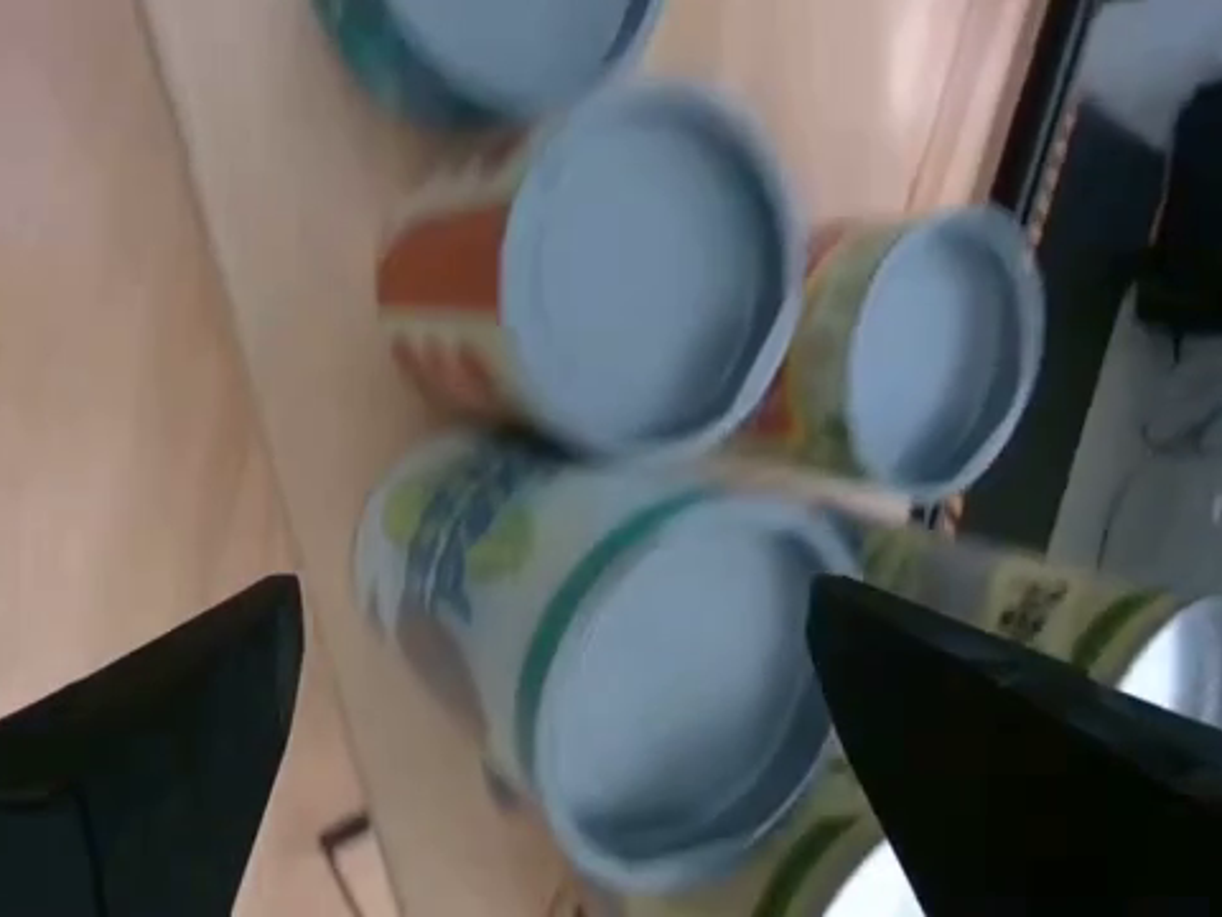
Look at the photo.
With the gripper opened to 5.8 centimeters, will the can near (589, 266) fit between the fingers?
no
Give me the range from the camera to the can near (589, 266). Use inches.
Roughly 5.6 inches from the viewpoint.
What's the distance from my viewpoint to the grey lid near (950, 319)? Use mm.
It's about 191 millimeters away.
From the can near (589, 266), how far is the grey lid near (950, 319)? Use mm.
About 102 millimeters apart.
